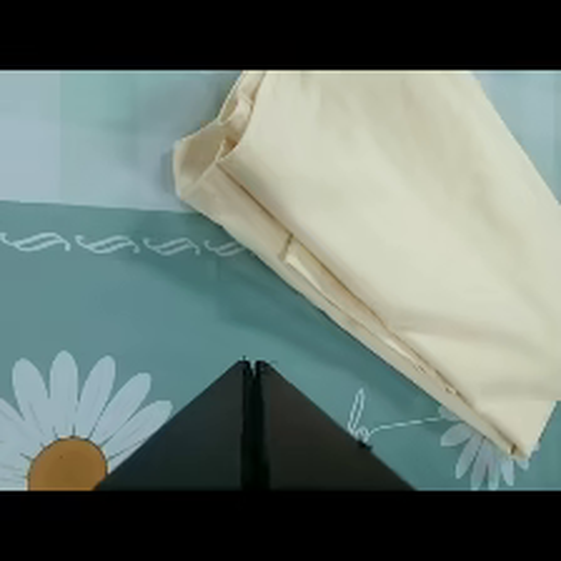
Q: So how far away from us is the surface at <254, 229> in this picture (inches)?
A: 13 in
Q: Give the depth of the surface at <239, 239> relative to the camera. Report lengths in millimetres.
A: 336 mm
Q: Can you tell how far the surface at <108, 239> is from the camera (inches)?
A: 12 in
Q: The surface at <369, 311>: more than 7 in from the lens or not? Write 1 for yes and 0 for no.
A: 1
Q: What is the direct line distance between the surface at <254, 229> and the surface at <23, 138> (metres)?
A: 0.13 m
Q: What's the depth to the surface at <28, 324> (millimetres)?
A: 282 mm
